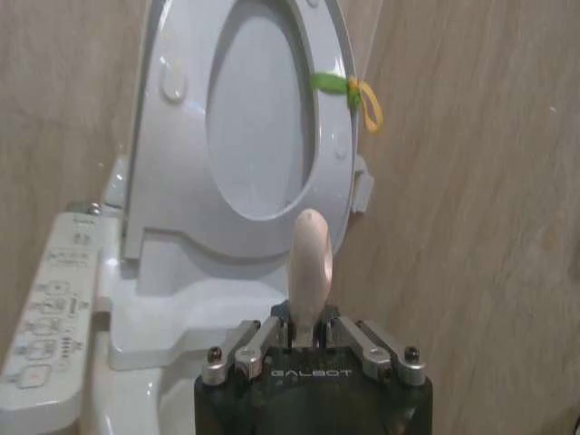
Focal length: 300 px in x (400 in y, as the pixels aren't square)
Along the optical axis, the spot at (458, 275) is offset behind the spot at (337, 363) by 0.512 m.
From the viewpoint of this photo, the spot at (535, 283) is 0.529 m away.
From the spot at (458, 275) to the spot at (106, 109) it is 0.786 m.
The nearer to the camera, of the spot at (407, 127) and the spot at (491, 345), is the spot at (491, 345).
